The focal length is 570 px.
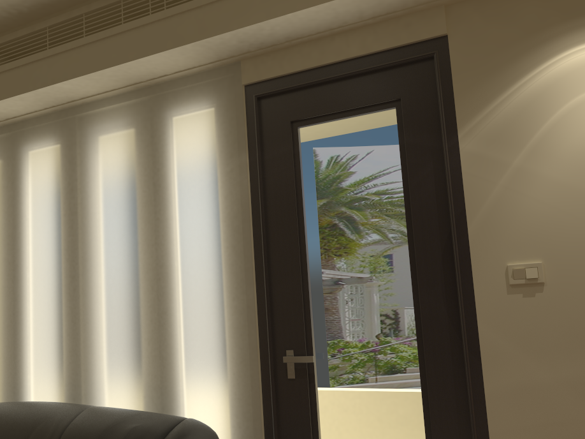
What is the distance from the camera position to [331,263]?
2.64 m

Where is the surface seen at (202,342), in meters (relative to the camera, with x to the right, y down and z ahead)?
(-0.45, 0.61, 2.81)

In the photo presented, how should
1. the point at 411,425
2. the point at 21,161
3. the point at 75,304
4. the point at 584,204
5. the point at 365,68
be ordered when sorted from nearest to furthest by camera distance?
the point at 584,204 → the point at 411,425 → the point at 365,68 → the point at 75,304 → the point at 21,161

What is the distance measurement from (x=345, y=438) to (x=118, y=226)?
5.38 ft

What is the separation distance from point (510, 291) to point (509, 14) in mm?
1136

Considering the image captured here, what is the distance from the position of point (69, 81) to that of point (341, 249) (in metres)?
1.71

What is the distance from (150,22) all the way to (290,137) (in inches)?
35.0

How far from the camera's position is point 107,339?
3.08m

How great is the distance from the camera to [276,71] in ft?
9.10

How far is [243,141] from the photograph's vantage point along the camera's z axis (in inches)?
111

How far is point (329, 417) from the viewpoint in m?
2.57

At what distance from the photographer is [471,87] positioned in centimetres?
238

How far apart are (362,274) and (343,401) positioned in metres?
0.58

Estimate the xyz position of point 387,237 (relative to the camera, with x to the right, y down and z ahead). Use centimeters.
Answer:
(42, 8, 254)

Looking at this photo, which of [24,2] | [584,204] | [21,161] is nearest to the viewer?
[584,204]

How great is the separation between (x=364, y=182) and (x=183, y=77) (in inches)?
45.5

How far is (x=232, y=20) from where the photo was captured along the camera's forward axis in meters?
2.57

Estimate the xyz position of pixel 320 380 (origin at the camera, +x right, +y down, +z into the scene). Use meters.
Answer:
(0.13, 0.75, 2.61)

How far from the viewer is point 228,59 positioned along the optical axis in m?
2.85

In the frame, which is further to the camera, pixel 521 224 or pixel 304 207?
pixel 304 207

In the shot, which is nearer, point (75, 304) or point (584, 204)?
point (584, 204)

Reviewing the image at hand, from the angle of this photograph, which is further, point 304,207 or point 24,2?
point 24,2

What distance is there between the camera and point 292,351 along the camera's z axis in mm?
2640
